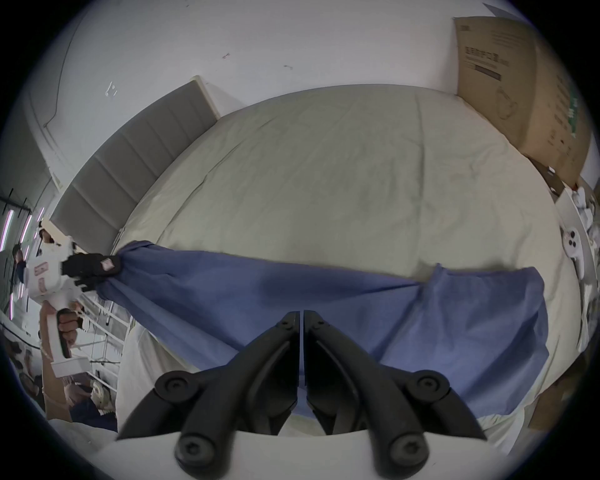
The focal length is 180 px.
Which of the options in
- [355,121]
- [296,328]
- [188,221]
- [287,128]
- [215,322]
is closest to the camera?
[296,328]

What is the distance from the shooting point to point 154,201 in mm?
496

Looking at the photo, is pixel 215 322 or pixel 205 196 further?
pixel 205 196

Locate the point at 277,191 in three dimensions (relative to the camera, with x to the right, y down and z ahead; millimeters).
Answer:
(-38, -85, 298)

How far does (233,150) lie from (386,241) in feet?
1.61

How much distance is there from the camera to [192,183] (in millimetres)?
438

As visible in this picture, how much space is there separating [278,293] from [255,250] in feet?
0.24

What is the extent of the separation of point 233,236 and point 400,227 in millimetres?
242

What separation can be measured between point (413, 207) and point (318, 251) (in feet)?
0.47

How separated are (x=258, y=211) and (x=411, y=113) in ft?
1.66

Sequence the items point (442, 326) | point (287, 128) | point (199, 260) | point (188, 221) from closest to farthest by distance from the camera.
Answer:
point (442, 326) → point (199, 260) → point (188, 221) → point (287, 128)

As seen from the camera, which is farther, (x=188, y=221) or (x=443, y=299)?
(x=188, y=221)

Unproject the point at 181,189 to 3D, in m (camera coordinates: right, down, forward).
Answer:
(-0.358, -0.153, 0.445)

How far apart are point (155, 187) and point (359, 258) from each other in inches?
33.43

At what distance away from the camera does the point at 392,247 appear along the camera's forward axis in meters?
0.19

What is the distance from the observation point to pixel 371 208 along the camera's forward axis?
228mm

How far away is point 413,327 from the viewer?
0.438 ft

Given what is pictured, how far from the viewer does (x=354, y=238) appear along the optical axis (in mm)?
211

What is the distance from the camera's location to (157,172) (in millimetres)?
664

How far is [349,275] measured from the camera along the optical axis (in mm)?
184

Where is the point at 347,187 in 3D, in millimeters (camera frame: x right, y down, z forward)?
(72, -81, 259)

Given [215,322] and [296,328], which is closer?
[296,328]

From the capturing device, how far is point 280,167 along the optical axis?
336 mm
